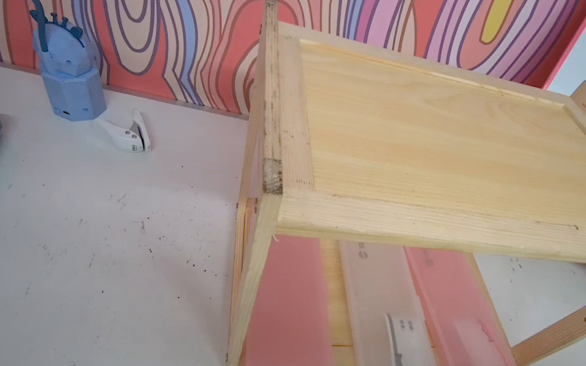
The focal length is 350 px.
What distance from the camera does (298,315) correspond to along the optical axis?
0.311 m

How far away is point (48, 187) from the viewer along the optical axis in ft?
1.286

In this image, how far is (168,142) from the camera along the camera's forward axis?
1.567ft

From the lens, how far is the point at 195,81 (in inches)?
21.60

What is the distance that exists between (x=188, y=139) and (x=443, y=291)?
37.0cm

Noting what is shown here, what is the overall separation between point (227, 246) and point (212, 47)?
279 millimetres

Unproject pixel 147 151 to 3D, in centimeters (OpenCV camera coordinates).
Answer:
(-18.4, -3.5, 45.8)

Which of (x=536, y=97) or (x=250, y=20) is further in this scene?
(x=250, y=20)

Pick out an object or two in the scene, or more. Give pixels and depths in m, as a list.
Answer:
- small white hole punch (127, 131): 0.441 m
- wooden shelf (459, 155): 0.221 m

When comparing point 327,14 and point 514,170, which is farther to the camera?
point 327,14

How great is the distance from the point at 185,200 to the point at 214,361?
18.2 cm

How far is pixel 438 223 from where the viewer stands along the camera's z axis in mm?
171

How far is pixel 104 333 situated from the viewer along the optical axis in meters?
0.305

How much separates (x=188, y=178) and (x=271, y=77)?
27.9 cm

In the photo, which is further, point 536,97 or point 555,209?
point 536,97

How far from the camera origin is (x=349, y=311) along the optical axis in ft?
1.085

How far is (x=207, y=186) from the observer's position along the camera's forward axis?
442 mm

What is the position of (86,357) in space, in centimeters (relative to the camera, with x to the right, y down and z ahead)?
(-17.2, 13.8, 28.9)
